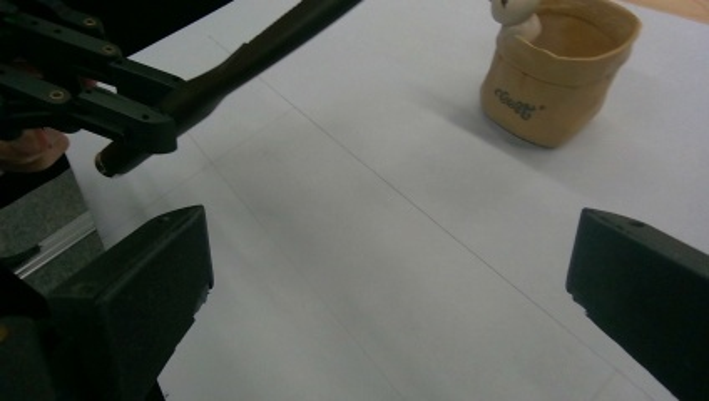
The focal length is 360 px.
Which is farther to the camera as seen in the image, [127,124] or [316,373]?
[316,373]

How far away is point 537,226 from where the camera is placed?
23.6 cm

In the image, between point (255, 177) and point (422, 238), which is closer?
point (422, 238)

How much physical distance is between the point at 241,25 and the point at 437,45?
0.25 metres

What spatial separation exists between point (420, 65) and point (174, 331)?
32.9 centimetres

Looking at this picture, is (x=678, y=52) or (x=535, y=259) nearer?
(x=535, y=259)

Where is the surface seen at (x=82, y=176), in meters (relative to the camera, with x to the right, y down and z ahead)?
(-0.257, -0.023, 0.342)

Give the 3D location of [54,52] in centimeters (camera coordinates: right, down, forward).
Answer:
(-14.8, -7.3, 17.9)

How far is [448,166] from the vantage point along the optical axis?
276 mm

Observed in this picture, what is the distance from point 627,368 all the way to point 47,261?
1.49 metres

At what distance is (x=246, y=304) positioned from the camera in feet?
0.79

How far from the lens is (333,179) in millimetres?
288

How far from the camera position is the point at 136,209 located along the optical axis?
308mm

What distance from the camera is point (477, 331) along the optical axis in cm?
20.8

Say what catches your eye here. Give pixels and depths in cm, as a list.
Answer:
- cup [555,76]: 21.9 cm
- comb [241,64]: 14.2 cm

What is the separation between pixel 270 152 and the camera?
1.044ft

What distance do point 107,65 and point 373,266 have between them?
7.31 inches

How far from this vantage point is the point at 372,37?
38.7cm
